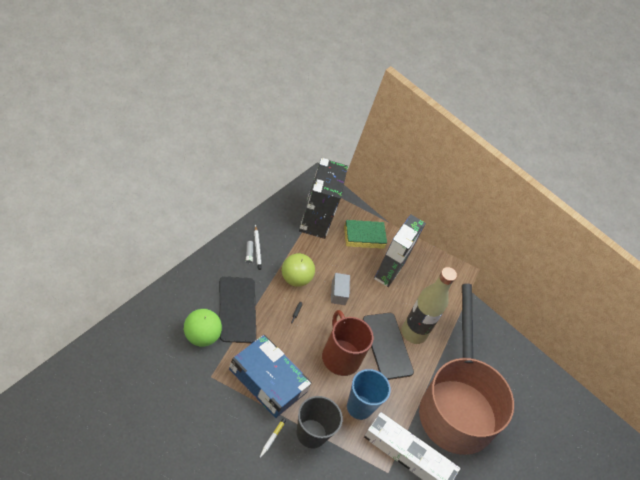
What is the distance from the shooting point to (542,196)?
2149 mm

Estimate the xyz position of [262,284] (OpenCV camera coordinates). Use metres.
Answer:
(-0.123, 0.095, 2.061)

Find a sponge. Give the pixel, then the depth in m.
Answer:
(365, 234), 2.170 m

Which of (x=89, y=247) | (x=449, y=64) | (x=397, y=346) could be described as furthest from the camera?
(x=449, y=64)

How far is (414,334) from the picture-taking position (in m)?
2.032

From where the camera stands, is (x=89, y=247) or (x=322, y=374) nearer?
(x=322, y=374)

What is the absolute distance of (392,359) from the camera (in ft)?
6.608

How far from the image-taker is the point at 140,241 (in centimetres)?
317.0

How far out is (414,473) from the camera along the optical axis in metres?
1.882

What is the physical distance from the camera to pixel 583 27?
4.355 metres

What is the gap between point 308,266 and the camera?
203.8 centimetres

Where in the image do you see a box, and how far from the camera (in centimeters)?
(409, 450), 186.9 centimeters

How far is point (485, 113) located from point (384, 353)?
2082 mm

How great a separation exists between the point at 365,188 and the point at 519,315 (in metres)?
0.520

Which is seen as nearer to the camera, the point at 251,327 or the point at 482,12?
the point at 251,327

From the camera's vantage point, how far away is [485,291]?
8.047 feet

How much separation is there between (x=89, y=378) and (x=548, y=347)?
45.58 inches

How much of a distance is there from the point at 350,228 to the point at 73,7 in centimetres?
205.6

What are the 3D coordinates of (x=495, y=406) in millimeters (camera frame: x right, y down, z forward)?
(363, 344, 1987)
